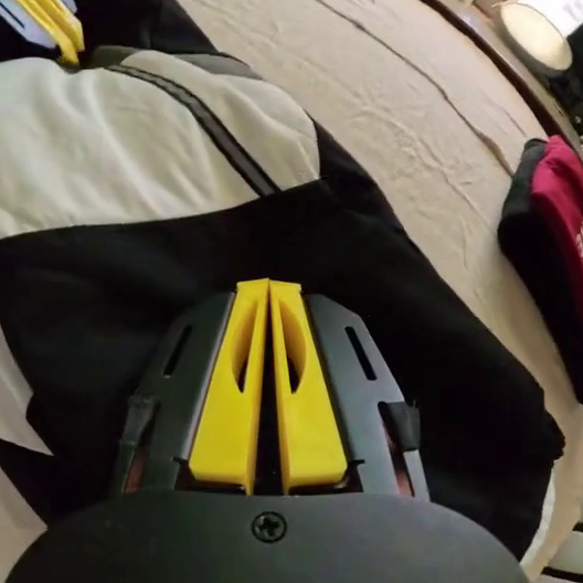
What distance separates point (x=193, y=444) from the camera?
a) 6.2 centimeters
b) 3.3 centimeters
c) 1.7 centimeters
a
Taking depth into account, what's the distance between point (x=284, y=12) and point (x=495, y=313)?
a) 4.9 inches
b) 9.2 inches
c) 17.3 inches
c
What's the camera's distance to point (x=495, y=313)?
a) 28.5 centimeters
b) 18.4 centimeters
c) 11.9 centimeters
a
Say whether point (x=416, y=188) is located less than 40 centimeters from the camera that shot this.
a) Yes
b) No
a
